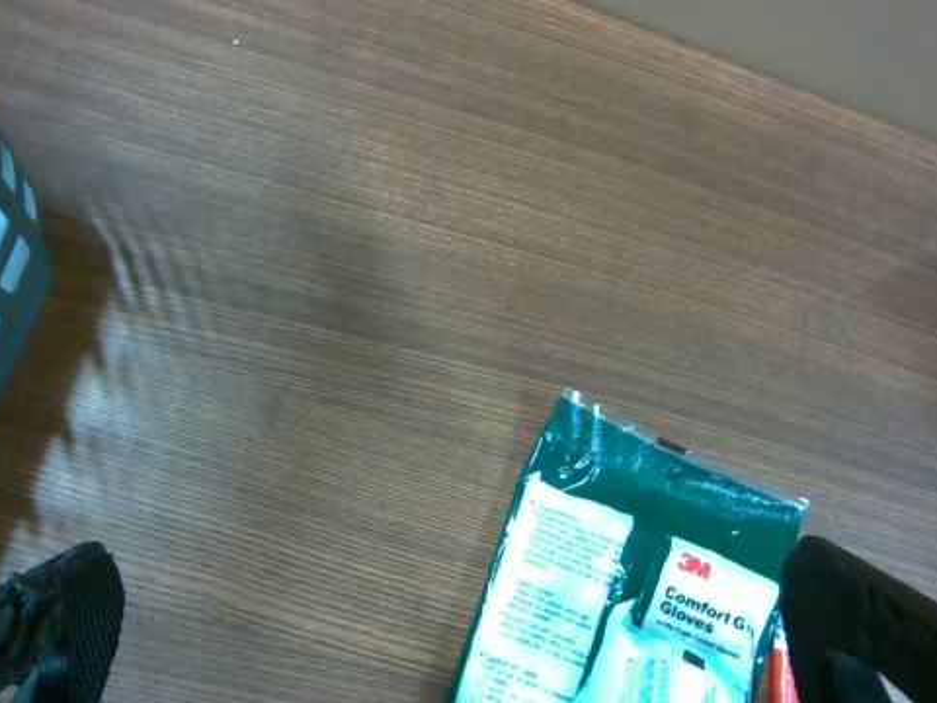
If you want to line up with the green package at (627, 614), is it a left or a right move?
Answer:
Right
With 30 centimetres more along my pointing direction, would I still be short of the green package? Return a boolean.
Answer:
False
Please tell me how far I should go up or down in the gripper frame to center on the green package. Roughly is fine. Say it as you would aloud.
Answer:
Down sixteen centimetres
